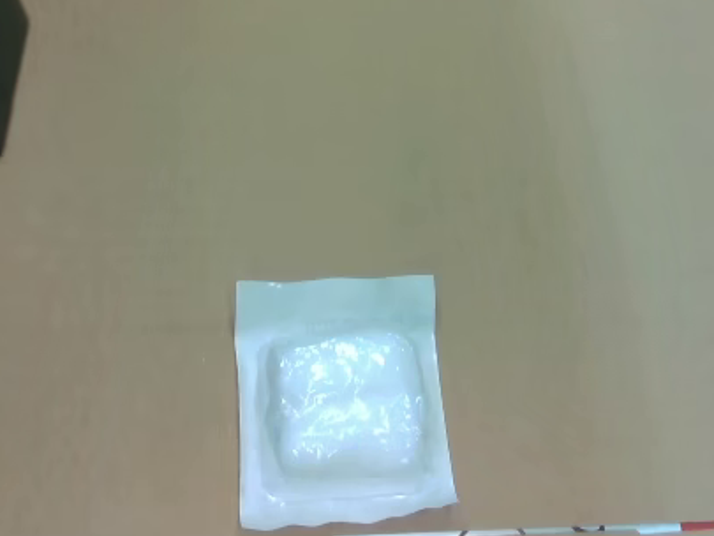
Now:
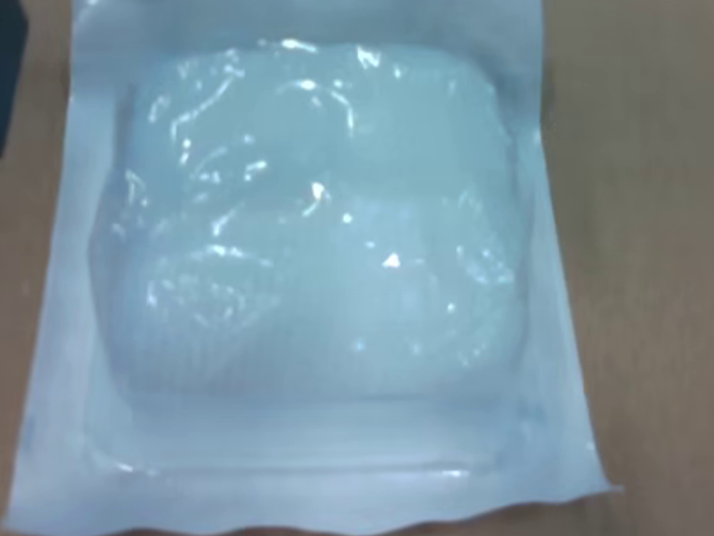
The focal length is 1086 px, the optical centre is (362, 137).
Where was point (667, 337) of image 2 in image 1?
[484, 434]
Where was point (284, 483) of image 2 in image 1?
[339, 504]
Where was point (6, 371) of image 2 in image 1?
[229, 464]
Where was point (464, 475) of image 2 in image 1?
[403, 497]
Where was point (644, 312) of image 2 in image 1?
[475, 424]
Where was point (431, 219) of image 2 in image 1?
[391, 411]
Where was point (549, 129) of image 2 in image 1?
[437, 340]
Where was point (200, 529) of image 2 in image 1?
[310, 523]
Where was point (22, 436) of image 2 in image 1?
[240, 490]
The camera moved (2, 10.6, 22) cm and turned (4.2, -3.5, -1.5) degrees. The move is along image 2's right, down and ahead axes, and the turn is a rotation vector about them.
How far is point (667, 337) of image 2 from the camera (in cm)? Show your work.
Same point in image 1: (484, 434)
Lens distortion: small
Corrected for the turn = (484, 434) rotated by (-4.2, 3.5, 1.5) degrees = (546, 529)
Parallax in y = 529 − 337 = 192 px
Pixels from centre = 529 − 137 = 392 px
Depth = (focal length × move down − pixels from centre × move ahead) ÷ parallax = (1086 × 10.6 − 392 × 22) ÷ 192 = (11511.6 − 8624) ÷ 192 = 2887.6 ÷ 192 = 15.0 cm
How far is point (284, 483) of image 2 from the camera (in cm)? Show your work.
Same point in image 1: (339, 504)
Lens distortion: small
Corrected for the turn = (339, 504) rotated by (-4.2, 3.5, 1.5) degrees = (395, 595)
Parallax in y = 595 − 483 = 112 px
Pixels from centre = 595 − 137 = 458 px
Depth = (focal length × move down − pixels from centre × move ahead) ÷ parallax = (1086 × 10.6 − 458 × 22) ÷ 112 = (11511.6 − 10076) ÷ 112 = 1435.6 ÷ 112 = 12.8 cm
